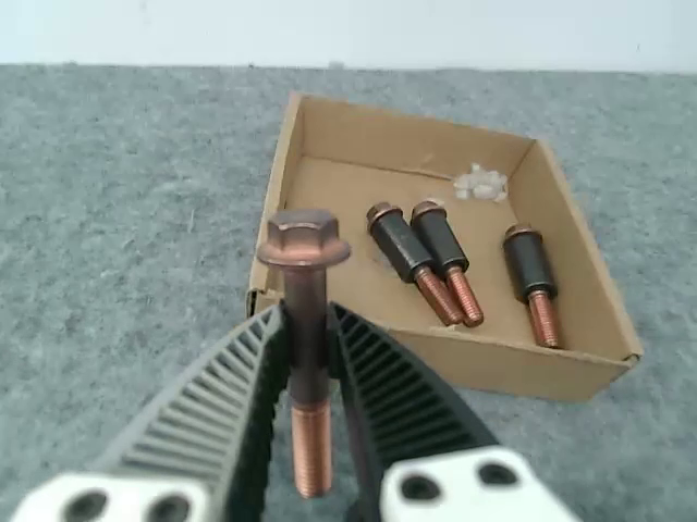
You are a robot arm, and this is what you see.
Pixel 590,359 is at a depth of 187 millimetres.
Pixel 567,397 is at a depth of 212 millimetres.
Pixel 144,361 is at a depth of 195 millimetres.
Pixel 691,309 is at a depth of 272 millimetres.
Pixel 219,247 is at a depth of 244 millimetres.
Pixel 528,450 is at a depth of 197 millimetres.
